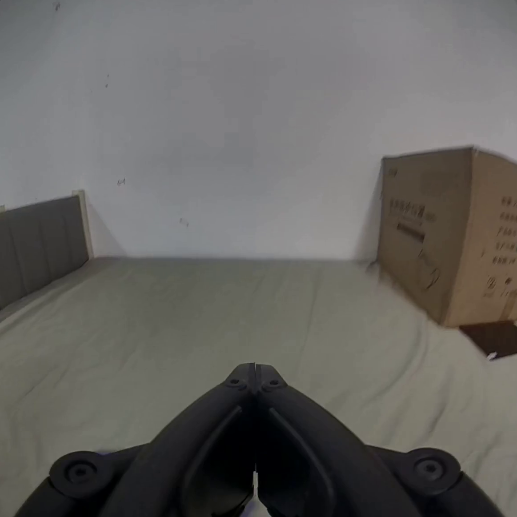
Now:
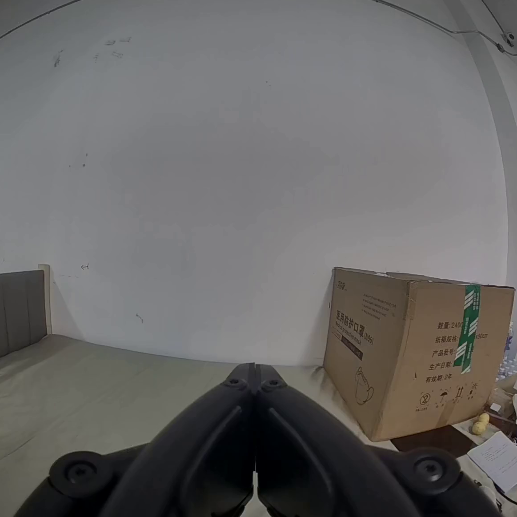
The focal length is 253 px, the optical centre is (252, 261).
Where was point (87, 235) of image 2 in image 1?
[120, 149]
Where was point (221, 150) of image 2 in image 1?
[252, 45]
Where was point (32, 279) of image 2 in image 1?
[67, 206]
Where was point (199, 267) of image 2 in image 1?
[242, 162]
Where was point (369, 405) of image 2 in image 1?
[435, 288]
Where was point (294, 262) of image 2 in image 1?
[342, 151]
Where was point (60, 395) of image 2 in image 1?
[107, 306]
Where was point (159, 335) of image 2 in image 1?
[206, 238]
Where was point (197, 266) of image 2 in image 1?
[240, 161]
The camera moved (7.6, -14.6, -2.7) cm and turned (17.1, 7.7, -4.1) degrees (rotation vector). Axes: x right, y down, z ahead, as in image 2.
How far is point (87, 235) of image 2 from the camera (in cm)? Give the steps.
In image 1: (120, 149)
Lens distortion: too large to triangulate
Estimated depth ≈ 112.6 cm
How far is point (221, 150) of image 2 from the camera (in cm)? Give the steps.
In image 1: (252, 45)
Lens distortion: too large to triangulate
Estimated depth ≈ 113.9 cm
